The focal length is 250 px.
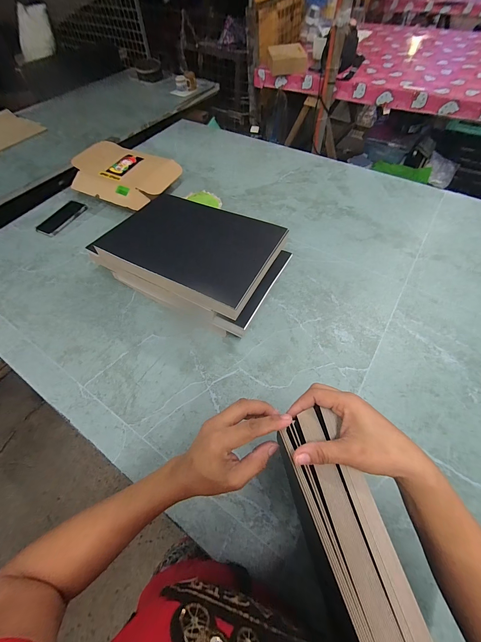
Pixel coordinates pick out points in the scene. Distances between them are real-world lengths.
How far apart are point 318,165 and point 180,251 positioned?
2.558 feet

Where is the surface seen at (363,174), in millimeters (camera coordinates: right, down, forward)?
(492, -586, 1004)

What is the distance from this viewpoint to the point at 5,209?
1325 millimetres

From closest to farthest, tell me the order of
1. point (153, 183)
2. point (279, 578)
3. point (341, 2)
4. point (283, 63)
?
point (279, 578), point (153, 183), point (341, 2), point (283, 63)

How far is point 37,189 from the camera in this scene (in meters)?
1.400

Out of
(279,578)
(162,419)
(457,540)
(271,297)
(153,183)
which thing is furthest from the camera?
(153,183)

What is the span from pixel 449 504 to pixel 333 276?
1.859 ft

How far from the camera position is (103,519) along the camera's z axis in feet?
0.872

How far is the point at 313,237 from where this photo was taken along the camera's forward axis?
0.794 metres

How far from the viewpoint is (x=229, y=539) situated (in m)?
0.424

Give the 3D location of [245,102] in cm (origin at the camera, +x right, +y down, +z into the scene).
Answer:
(4.5, -194.6, 224.4)

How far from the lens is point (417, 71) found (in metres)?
1.613

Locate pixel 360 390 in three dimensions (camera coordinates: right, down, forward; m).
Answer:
(0.254, 0.147, 0.534)

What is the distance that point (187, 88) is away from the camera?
6.663 ft

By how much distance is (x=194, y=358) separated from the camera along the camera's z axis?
0.592 meters

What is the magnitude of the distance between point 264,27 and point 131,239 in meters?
2.289

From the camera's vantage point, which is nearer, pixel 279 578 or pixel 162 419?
pixel 279 578

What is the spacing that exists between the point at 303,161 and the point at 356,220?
39.6 cm

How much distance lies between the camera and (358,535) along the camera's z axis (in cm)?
22.0

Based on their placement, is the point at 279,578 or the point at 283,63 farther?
the point at 283,63

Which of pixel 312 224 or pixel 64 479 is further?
pixel 64 479

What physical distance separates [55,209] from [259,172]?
0.810 m

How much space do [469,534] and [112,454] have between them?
1.778 ft
